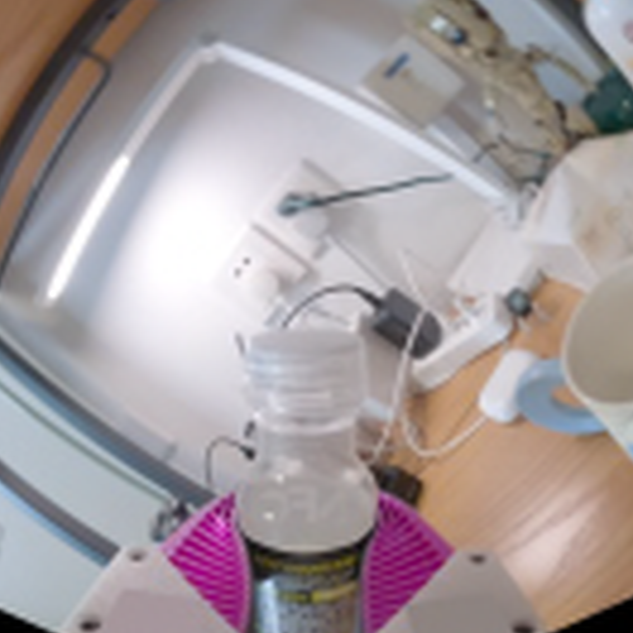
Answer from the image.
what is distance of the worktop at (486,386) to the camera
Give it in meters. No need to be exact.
0.31 m
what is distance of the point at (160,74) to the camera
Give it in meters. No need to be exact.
0.42 m
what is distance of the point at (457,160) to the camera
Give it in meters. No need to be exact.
0.38 m
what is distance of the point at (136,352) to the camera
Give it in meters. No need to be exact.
0.51 m
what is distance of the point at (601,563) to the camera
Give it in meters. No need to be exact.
0.13 m
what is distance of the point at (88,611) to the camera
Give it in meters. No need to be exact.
0.06 m
